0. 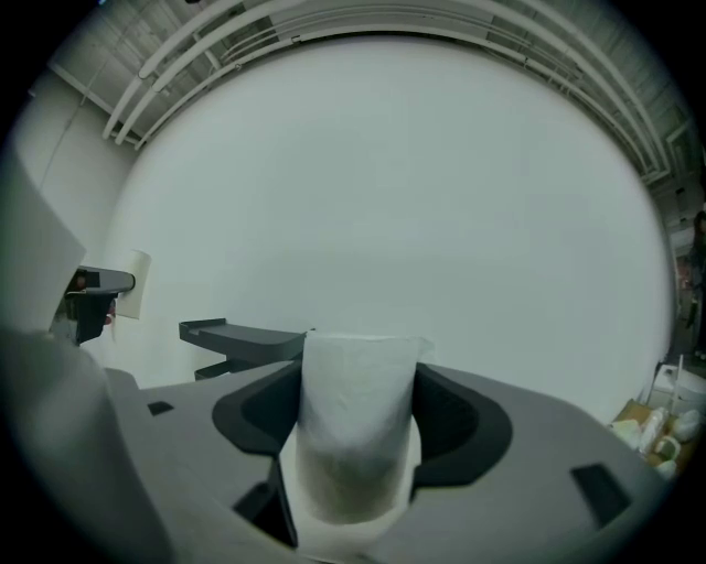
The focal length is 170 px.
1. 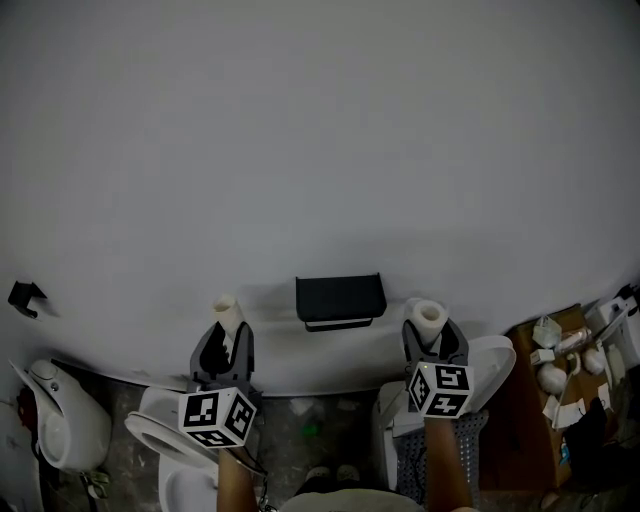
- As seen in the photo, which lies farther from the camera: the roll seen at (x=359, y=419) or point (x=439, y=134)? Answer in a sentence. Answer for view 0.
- Point (x=439, y=134) is deeper.
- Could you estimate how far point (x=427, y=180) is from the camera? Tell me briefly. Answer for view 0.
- 0.218 m.
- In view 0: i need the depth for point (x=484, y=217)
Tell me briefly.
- Around 0.204 m.
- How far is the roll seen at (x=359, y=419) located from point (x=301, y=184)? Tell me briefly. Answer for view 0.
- Somewhere around 0.297 m.
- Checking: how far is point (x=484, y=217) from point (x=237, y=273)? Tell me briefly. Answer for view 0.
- approx 0.401 m
